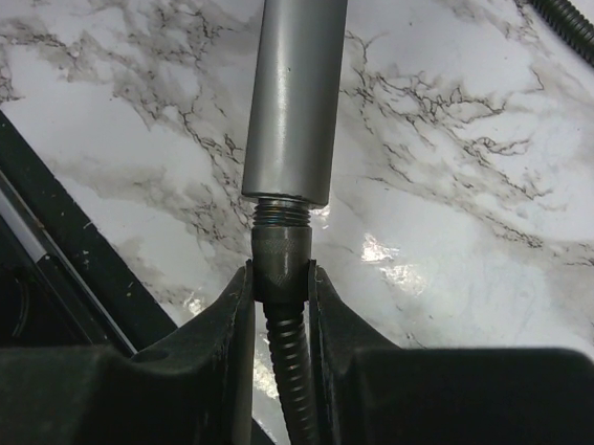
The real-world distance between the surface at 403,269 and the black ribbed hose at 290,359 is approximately 109 mm.
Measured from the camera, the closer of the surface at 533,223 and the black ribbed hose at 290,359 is the black ribbed hose at 290,359.
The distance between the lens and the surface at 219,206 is 258 mm.
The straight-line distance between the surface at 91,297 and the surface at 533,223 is 267 mm.
